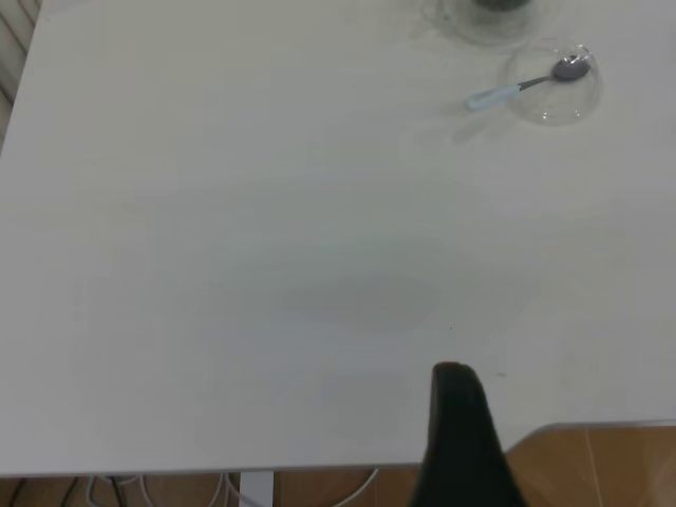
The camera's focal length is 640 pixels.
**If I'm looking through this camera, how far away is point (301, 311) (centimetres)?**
approximately 49.3 cm

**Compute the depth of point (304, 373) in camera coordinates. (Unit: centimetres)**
approximately 47.2 cm

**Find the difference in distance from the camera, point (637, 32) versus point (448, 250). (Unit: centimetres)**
approximately 9.1 cm

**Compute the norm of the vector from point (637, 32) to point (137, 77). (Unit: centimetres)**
approximately 46.1 cm

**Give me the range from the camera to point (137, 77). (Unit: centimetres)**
approximately 59.6 cm

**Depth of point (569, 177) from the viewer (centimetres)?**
approximately 53.6 cm

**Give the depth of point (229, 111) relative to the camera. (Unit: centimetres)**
approximately 57.7 cm

